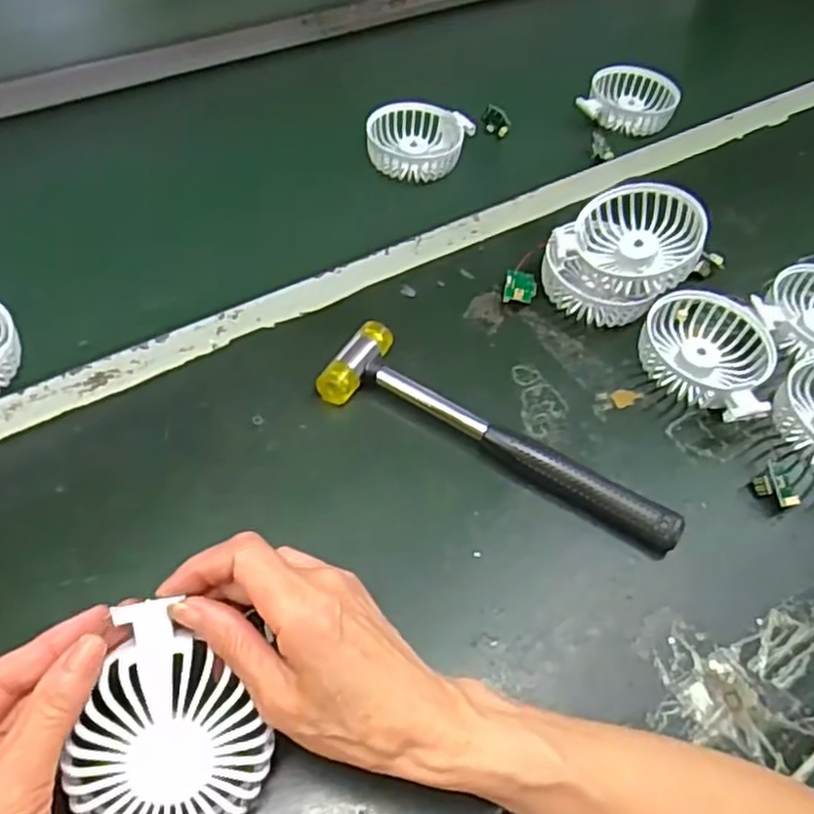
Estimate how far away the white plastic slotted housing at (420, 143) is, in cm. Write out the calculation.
Edges: (365, 132), (475, 132)
Real size ≈ 10.5 cm
Size in pixels = 475 - 365 = 110 px
Focal length ≈ 720 px
Depth = focal length × real size / size in pixels = 720 × 10.5 / 110 = 68.7 cm
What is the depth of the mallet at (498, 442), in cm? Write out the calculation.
Edges: (331, 360), (683, 523)
Real size ≈ 24.6 cm
Size in pixels = √((683 - 331)² + (523 - 360)²) = 388 px
Depth = focal length × real size / size in pixels = 720 × 24.6 / 388 = 45.6 cm
